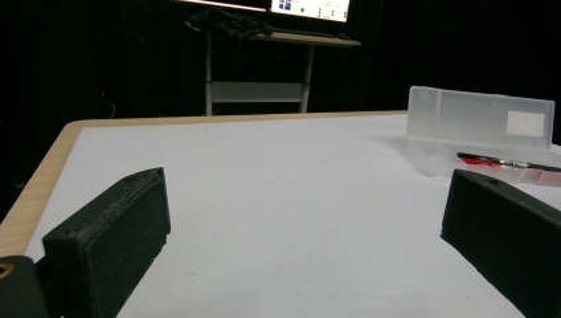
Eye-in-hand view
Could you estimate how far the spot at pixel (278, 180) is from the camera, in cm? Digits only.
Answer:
30.3
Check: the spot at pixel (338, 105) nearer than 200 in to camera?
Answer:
Yes
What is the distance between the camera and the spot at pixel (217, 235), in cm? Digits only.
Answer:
22.1
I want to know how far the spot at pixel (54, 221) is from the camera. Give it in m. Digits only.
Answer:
0.220
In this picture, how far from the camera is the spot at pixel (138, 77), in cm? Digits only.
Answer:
154.4
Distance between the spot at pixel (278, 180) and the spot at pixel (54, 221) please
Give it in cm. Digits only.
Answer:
19.3
